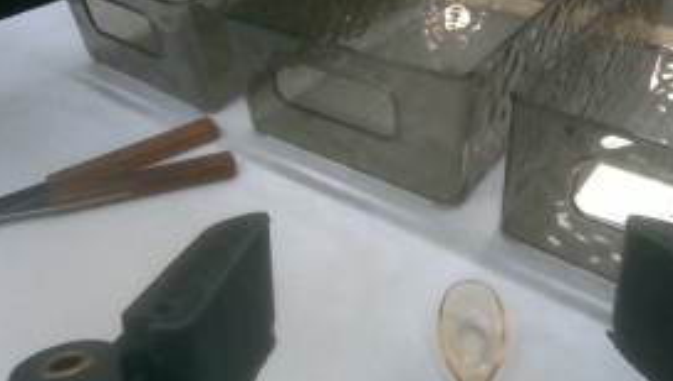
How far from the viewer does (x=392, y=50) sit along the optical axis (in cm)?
42.2

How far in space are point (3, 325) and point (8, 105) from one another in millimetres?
216

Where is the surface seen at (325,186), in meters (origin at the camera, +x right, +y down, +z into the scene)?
(-0.005, -0.002, 0.303)

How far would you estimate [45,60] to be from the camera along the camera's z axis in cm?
46.1

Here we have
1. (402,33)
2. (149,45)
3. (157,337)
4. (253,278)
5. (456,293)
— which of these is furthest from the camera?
(402,33)

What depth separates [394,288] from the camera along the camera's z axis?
242 mm

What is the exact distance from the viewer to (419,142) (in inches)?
10.37

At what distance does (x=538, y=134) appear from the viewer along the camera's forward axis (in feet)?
0.698

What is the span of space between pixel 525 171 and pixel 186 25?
0.728ft

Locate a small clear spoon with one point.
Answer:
(471, 332)

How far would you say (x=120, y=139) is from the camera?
1.185 ft

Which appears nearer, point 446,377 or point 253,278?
point 253,278

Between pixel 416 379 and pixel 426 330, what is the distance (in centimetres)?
2.4

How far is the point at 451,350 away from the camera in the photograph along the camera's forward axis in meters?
0.213

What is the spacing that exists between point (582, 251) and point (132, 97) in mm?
322

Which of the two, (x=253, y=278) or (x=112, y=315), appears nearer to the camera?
(x=253, y=278)

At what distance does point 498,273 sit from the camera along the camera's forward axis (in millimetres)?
242

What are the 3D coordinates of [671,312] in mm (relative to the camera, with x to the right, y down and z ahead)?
(55, 20, 82)
